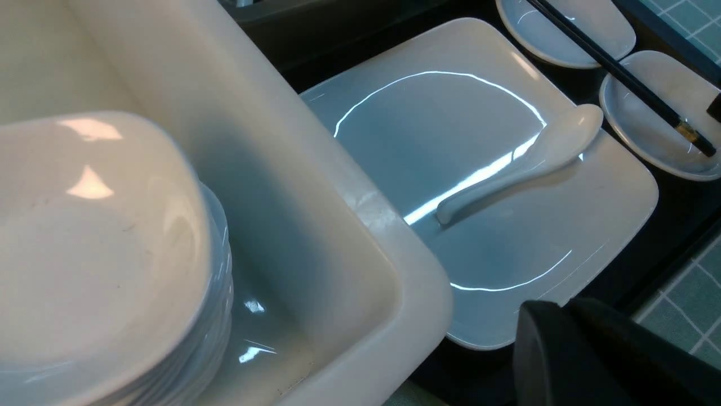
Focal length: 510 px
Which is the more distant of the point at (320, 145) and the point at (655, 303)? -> It would be the point at (655, 303).
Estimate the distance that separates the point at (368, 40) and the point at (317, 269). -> Roughly 0.266 metres.
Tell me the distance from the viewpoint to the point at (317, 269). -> Approximately 0.262 metres.
